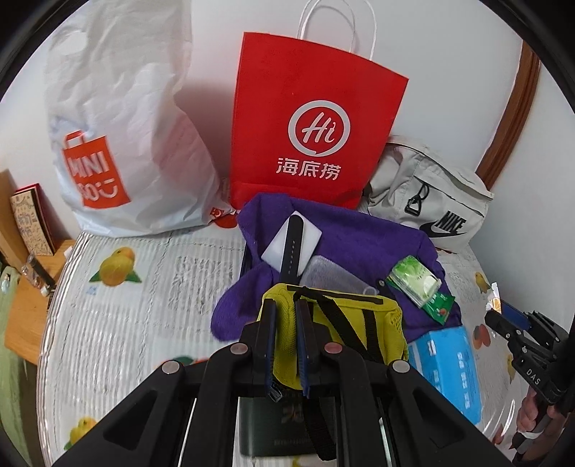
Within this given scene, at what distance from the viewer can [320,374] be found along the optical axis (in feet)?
0.222

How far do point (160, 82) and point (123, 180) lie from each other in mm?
107

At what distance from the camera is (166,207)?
0.801 feet

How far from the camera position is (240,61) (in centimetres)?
17.9

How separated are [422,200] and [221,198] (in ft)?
1.158

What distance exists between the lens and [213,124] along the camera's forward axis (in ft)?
1.081

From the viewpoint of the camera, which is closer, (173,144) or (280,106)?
(173,144)

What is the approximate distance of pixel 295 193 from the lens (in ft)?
1.131

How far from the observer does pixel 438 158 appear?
28.7cm

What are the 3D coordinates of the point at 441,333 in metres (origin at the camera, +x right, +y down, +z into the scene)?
(0.197, 0.105, 0.209)

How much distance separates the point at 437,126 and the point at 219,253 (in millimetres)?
550

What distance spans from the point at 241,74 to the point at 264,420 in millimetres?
340

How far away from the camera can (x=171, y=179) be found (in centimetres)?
21.7

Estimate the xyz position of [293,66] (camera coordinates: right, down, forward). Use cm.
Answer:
(1.1, -21.2, 19.0)

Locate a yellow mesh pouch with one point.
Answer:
[344, 323]

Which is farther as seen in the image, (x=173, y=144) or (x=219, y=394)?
(x=173, y=144)

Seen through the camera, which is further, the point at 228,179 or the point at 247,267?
the point at 228,179

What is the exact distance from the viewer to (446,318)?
0.263 metres

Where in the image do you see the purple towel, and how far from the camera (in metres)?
[359,234], 0.366 metres
